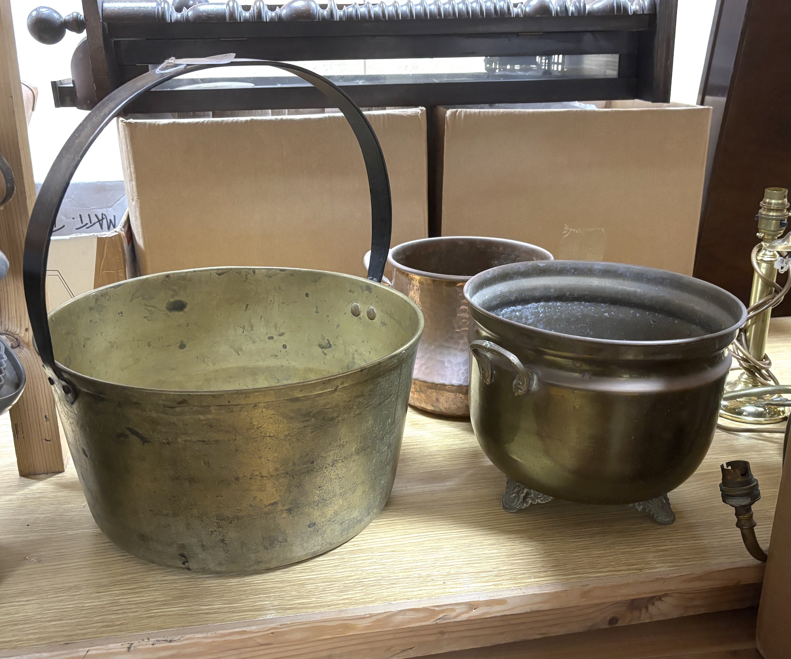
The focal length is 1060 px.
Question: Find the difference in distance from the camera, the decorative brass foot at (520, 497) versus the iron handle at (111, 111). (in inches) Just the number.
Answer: 5.7

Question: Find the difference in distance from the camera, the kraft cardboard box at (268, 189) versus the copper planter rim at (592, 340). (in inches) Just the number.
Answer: 16.4

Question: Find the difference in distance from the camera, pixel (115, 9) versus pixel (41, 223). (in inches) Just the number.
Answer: 14.6

